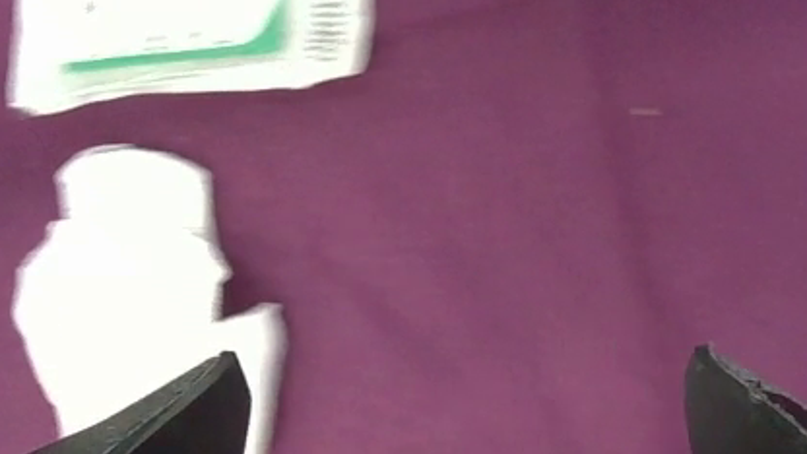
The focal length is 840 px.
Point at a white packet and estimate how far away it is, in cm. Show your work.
Pixel: (239, 18)
Edges: (14, 44), (370, 3)
Size in pixels = √((370 - 14)² + (44 - 3)²) = 358 px
Physical size ≈ 13.0 cm
Distance from the camera = focal length · physical size / size in pixels = 840 · 13.0 / 358 = 30.5 cm
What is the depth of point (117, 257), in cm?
28.9
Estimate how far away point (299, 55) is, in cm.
29.1
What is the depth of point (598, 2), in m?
0.29
